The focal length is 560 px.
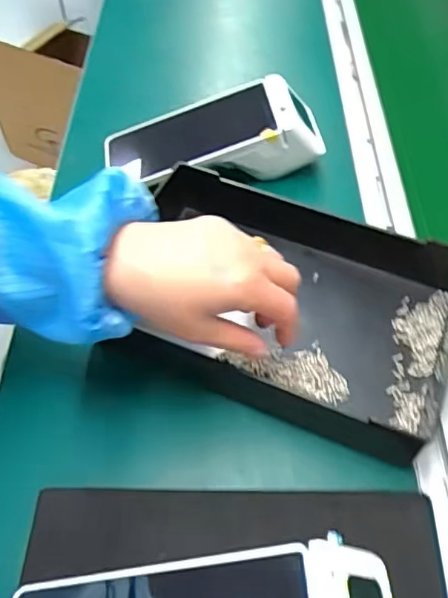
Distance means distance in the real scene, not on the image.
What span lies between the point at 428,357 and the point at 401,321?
3.5 centimetres

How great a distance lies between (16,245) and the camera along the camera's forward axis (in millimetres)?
321

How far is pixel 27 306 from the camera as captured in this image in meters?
0.34

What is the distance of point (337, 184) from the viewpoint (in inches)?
30.20

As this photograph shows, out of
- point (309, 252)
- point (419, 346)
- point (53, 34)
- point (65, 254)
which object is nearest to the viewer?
point (65, 254)

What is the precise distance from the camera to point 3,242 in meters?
0.32

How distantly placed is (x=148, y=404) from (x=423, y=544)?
0.20 meters

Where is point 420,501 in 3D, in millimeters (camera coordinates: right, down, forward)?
(125, 128, 356)

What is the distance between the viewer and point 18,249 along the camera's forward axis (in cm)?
32.2

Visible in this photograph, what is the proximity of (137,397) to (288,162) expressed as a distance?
0.824ft

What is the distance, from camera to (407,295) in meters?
0.45

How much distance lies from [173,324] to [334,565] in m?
0.15

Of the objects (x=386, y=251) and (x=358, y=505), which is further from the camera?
(x=386, y=251)

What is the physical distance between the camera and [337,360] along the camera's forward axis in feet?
1.40

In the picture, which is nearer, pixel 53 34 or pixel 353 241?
pixel 353 241

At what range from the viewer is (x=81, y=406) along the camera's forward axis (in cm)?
42.3

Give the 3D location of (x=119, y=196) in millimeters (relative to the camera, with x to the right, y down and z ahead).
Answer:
(-60, -59, 322)

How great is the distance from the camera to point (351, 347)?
42.9 cm

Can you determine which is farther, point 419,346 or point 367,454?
point 419,346

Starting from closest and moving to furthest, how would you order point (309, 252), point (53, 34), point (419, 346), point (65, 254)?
1. point (65, 254)
2. point (419, 346)
3. point (309, 252)
4. point (53, 34)

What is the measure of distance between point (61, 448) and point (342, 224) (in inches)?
10.70

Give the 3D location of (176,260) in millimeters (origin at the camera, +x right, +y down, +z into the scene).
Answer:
(-27, -22, 318)

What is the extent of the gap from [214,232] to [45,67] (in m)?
1.12
